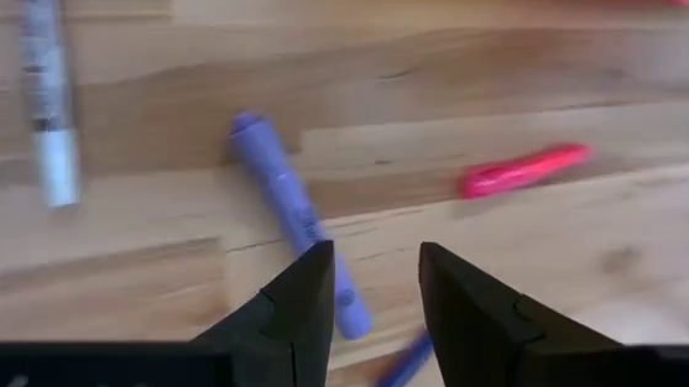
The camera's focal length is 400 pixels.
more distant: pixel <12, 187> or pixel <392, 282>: pixel <392, 282>
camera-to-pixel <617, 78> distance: 24 cm
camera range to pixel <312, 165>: 19 cm
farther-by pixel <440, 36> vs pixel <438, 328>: 10 cm
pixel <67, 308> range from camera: 17 cm
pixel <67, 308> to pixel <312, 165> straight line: 12 cm
